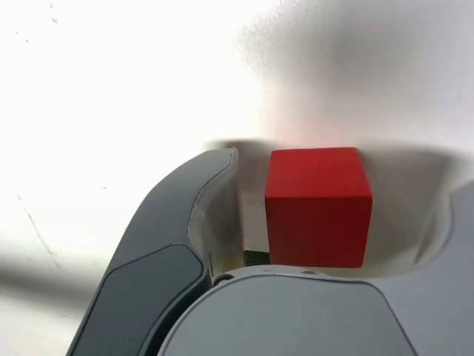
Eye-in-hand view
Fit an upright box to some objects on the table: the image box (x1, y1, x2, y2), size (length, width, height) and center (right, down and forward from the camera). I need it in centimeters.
red cube: [265, 148, 372, 268]; [3.8, 3.6, 4.3]; [3.5, 1.0, 13.1] cm

